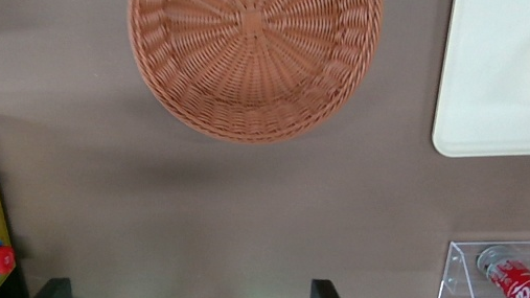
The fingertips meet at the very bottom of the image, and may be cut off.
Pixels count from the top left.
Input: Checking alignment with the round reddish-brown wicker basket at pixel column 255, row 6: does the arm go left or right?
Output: right
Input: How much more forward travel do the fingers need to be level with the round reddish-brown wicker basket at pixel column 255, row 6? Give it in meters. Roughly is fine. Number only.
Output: 0.37
